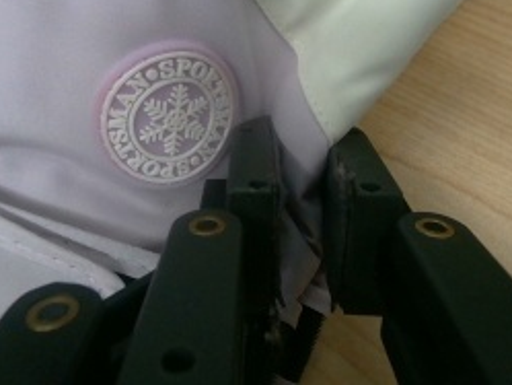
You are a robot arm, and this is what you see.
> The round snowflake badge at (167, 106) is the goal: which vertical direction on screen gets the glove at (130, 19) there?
down
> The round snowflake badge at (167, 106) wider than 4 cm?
no
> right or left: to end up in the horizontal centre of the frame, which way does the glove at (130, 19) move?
right
